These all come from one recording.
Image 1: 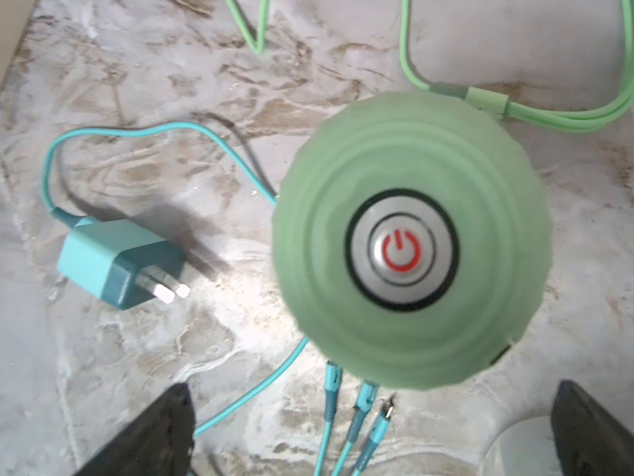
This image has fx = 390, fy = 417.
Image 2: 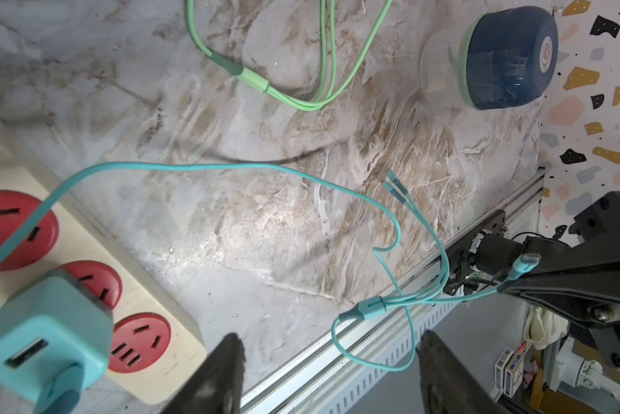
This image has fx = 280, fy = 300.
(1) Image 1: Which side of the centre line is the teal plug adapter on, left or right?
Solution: left
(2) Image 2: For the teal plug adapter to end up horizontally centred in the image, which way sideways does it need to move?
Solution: right
